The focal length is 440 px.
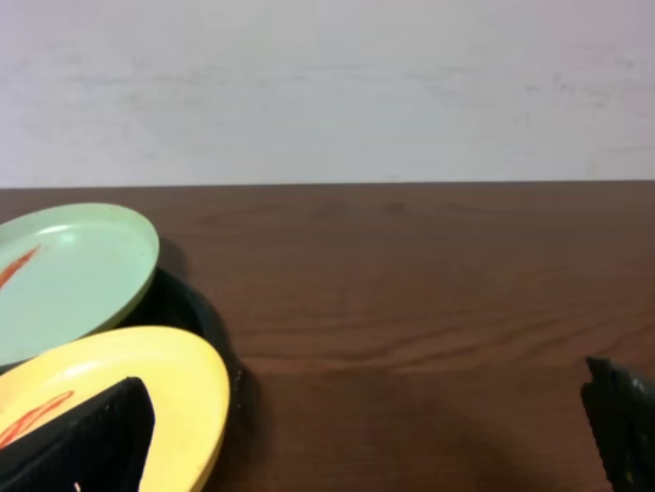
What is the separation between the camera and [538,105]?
0.580 meters

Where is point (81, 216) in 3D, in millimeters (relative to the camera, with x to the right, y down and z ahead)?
(-246, -30, 460)

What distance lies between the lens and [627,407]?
0.255ft

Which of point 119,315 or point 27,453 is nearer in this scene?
point 27,453

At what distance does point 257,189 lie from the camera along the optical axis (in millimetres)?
624

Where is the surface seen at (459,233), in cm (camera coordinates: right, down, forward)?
(16.2, -1.6, 53.2)

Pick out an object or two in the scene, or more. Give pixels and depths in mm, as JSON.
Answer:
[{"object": "pale yellow plate", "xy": [183, 397], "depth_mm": 288}]

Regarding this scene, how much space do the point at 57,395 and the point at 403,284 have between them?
294 mm

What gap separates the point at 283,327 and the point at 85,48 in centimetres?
41.0

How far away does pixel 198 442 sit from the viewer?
0.261 metres

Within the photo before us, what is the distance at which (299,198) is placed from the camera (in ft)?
2.035

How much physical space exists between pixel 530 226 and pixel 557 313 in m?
0.178

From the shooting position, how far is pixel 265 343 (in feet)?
1.214

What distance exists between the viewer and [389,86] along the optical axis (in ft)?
1.833

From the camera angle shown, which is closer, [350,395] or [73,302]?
[350,395]

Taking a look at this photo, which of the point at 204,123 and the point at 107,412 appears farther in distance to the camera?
the point at 204,123

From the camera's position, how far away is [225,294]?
16.99 inches

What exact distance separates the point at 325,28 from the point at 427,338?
37.7 cm
